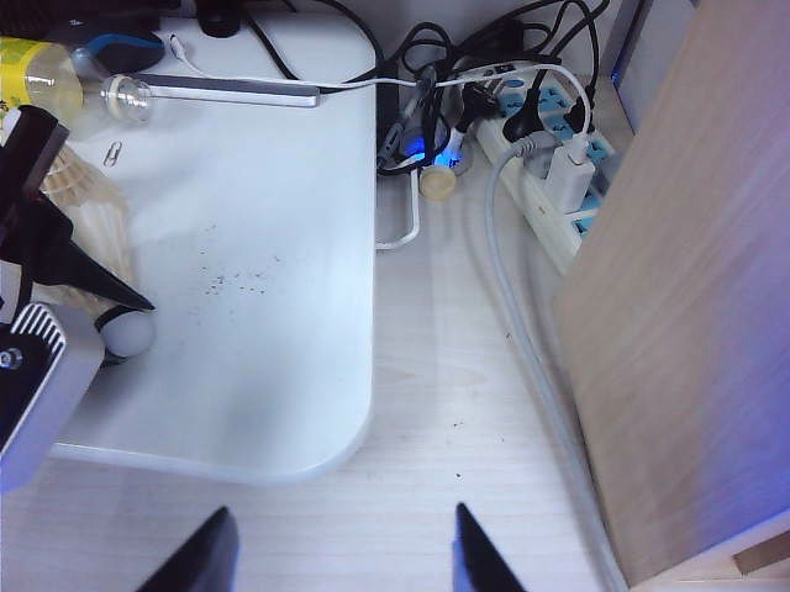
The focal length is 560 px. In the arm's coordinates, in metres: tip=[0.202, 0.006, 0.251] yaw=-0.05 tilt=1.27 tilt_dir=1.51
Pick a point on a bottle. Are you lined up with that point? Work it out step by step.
Bottle: pixel (40, 77)
Going straight down, the gripper lands: below the image
Gap right in the image ≈ -0.248 m
Gap up in the image ≈ 0.333 m
Image right, in the arm's axes = (cos(yaw), sin(yaw)) = (cos(-0.05), sin(-0.05)) = (0.999, -0.050)
Image up, in the arm's axes = (-sin(yaw), cos(yaw)) = (0.050, 0.999)
Move = gap right × image right + gap up × image up = -0.248 × (0.999, -0.050) + 0.333 × (0.050, 0.999) = (-0.231, 0.345) m
Target = tip + move = (0.202, 0.006) + (-0.231, 0.345) = (-0.029, 0.351) m
Distance to move = √((-0.231)² + 0.345²) = 0.415 m
Lined up (within 0.02 m)? 0.415 ≥ 0.02, so no
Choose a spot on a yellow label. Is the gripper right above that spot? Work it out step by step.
Yellow label: pixel (17, 52)
Going straight down, the gripper lands: below the image
Gap right in the image ≈ -0.265 m
Gap up in the image ≈ 0.345 m
Image right, in the arm's axes = (cos(yaw), sin(yaw)) = (cos(-0.05), sin(-0.05)) = (0.999, -0.050)
Image up, in the arm's axes = (-sin(yaw), cos(yaw)) = (0.050, 0.999)
Move = gap right × image right + gap up × image up = -0.265 × (0.999, -0.050) + 0.345 × (0.050, 0.999) = (-0.247, 0.358) m
Target = tip + move = (0.202, 0.006) + (-0.247, 0.358) = (-0.045, 0.364) m
Distance to move = √((-0.247)² + 0.358²) = 0.435 m
Lined up (within 0.02 m)? 0.435 ≥ 0.02, so no
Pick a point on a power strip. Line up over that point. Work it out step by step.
Power strip: pixel (561, 231)
Going straight down, the gripper lands: below the image
Gap right in the image ≈ 0.135 m
Gap up in the image ≈ 0.295 m
Image right, in the arm's axes = (cos(yaw), sin(yaw)) = (cos(-0.05), sin(-0.05)) = (0.999, -0.050)
Image up, in the arm's axes = (-sin(yaw), cos(yaw)) = (0.050, 0.999)
Move = gap right × image right + gap up × image up = 0.135 × (0.999, -0.050) + 0.295 × (0.050, 0.999) = (0.150, 0.288) m
Target = tip + move = (0.202, 0.006) + (0.150, 0.288) = (0.352, 0.294) m
Distance to move = √(0.150² + 0.288²) = 0.325 m
Lined up already (within 0.02 m)? 0.325 ≥ 0.02, so no
